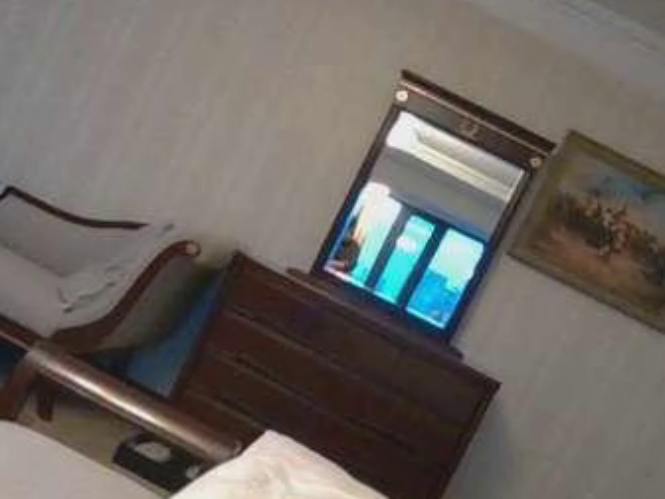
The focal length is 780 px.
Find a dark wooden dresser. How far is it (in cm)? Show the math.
Pixel: (293, 361)
Opposite edges: (206, 324), (462, 452)
Apparent span = sqrt((462 - 206)**2 + (452 - 324)**2) = 286 px
Physical span ~ 110.6 cm
Distance from the camera = focal length * physical span / apparent span = 780 * 110.6 / 286 = 301.6 cm
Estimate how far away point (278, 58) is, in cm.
338.9
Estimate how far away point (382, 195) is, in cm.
337.5
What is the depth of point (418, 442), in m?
3.000
